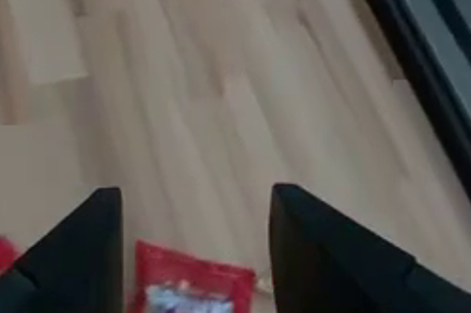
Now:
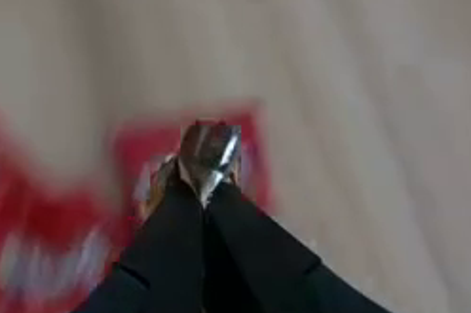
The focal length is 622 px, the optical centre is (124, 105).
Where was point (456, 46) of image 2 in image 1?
[383, 218]
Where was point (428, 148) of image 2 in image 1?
hidden
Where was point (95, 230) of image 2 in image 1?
out of view
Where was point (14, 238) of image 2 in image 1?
out of view
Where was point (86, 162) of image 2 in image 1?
hidden
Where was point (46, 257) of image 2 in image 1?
out of view
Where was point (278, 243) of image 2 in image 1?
on the gripper
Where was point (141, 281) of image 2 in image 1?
on the gripper
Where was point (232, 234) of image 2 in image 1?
on the gripper
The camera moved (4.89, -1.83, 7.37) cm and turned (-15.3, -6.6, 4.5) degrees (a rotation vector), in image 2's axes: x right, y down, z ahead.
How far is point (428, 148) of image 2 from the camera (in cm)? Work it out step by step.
In image 1: hidden, so can't triangulate
Depth ~ 32.0 cm
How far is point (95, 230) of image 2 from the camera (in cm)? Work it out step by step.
In image 1: out of view, so can't triangulate
Depth ~ 26.7 cm
